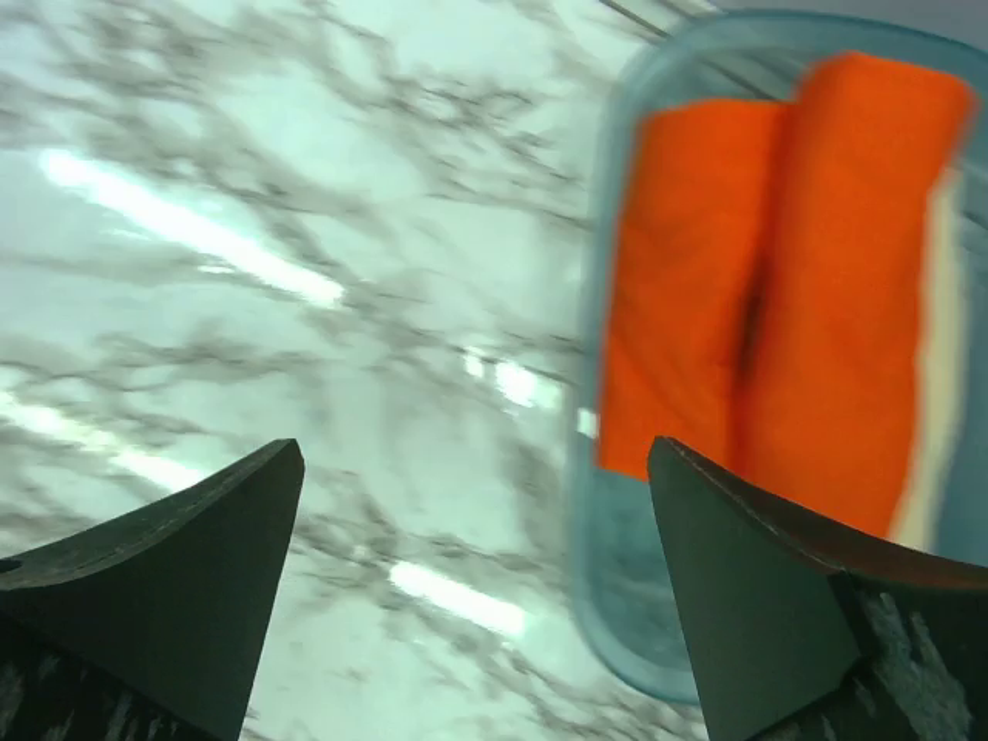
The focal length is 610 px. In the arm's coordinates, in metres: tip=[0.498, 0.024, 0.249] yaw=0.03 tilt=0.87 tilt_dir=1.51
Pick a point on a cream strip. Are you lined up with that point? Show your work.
Cream strip: pixel (936, 386)
Going straight down, the gripper lands at: (448, 403)
Gap right in the image ≈ 0.272 m
Gap up in the image ≈ 0.010 m
Image right, in the arm's axes = (cos(yaw), sin(yaw)) = (cos(0.03), sin(0.03)) = (1.000, 0.030)
Image up, in the arm's axes = (-sin(yaw), cos(yaw)) = (-0.030, 1.000)
Move = gap right × image right + gap up × image up = 0.272 × (1.000, 0.030) + 0.010 × (-0.030, 1.000) = (0.272, 0.018) m
Goal = tip + move = (0.498, 0.024) + (0.272, 0.018) = (0.770, 0.042) m
Length of the move = √(0.272² + 0.018²) = 0.273 m
Lined up (within 0.02 m)? 0.273 ≥ 0.02, so no
